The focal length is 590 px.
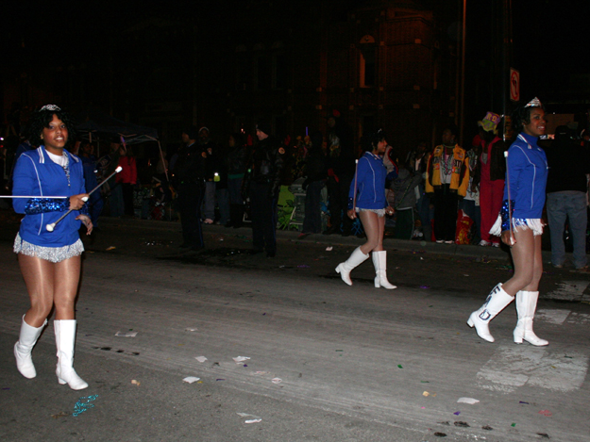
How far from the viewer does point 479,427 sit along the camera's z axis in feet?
12.0

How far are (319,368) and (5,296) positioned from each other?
4.67 metres

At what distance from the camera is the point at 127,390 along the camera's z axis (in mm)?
4328

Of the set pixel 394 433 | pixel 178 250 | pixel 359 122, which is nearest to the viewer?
pixel 394 433

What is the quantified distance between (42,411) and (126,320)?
2.35 m

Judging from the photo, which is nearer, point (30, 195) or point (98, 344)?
point (30, 195)

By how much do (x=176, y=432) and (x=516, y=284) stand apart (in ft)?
10.5

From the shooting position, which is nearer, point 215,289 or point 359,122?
point 215,289

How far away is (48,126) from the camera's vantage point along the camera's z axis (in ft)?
14.1

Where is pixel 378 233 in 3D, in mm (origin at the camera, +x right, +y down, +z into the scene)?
(1105, 163, 7754)

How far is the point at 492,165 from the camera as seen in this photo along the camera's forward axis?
9.34m

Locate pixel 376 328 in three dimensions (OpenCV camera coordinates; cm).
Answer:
(84, 111, 600)

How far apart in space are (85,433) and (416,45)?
28.9 m

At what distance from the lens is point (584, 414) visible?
3.86 meters

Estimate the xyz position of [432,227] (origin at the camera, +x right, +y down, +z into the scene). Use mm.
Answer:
(3031, 145, 12797)

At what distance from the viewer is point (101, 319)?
6387mm

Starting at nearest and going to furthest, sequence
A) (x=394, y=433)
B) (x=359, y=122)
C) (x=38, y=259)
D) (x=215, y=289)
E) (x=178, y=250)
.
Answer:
(x=394, y=433), (x=38, y=259), (x=215, y=289), (x=178, y=250), (x=359, y=122)

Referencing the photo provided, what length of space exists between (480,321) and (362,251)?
2563 millimetres

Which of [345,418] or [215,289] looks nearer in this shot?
[345,418]

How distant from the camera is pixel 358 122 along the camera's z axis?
3145 cm

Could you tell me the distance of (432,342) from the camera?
5495mm

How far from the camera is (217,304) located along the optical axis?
23.1ft

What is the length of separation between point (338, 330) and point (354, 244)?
6446 millimetres
